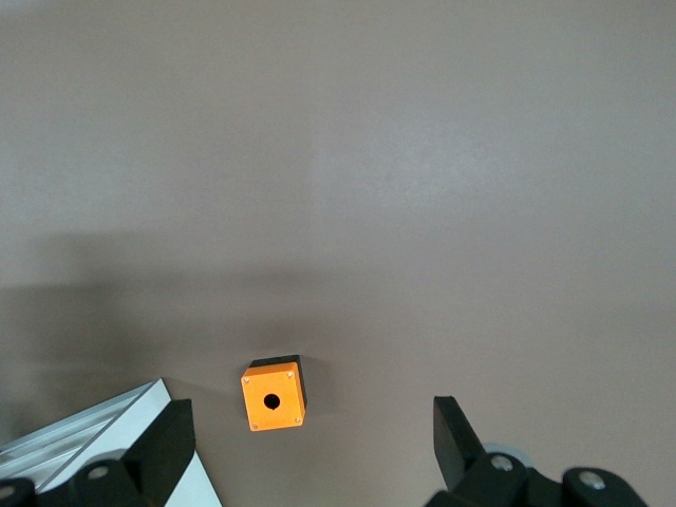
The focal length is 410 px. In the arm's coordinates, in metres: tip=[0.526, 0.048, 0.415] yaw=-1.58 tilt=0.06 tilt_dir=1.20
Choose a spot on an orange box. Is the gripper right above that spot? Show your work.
Orange box: at (276, 397)
Going straight down, the gripper lands at: (346, 268)
Gap right in the image ≈ -0.097 m
Gap up in the image ≈ -0.172 m
Image right, in the arm's axes = (cos(yaw), sin(yaw)) = (cos(-1.58), sin(-1.58)) = (-0.009, -1.000)
Image up, in the arm's axes = (-sin(yaw), cos(yaw)) = (1.000, -0.009)
Move = gap right × image right + gap up × image up = -0.097 × (-0.009, -1.000) + (-0.172) × (1.000, -0.009) = (-0.171, 0.099) m
New position = tip + move = (0.526, 0.048) + (-0.171, 0.099) = (0.355, 0.147) m
Distance to move = √((-0.171)² + 0.099²) = 0.198 m
Lined up (within 0.02 m)? 0.198 ≥ 0.02, so no
